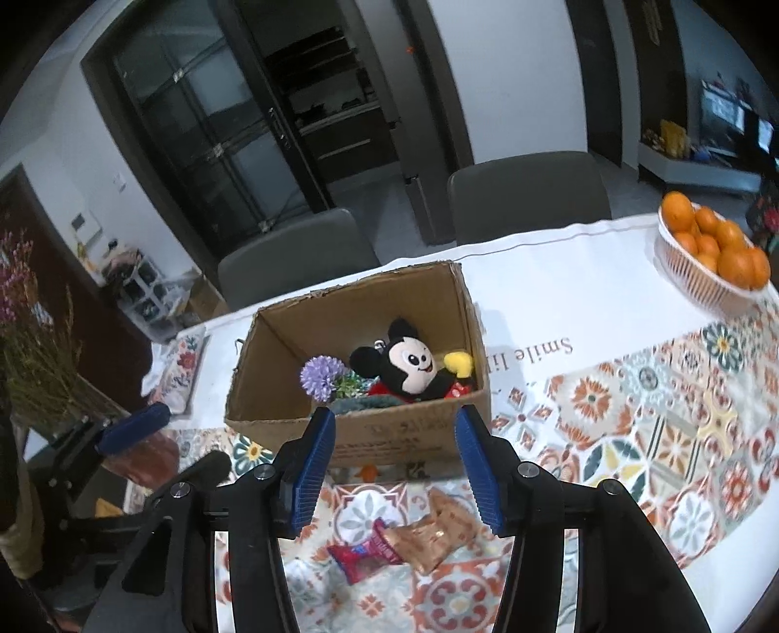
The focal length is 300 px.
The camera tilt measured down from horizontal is 44 degrees.
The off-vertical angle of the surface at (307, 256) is 25 degrees.
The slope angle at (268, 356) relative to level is 90 degrees.
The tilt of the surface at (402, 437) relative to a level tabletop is 89 degrees.
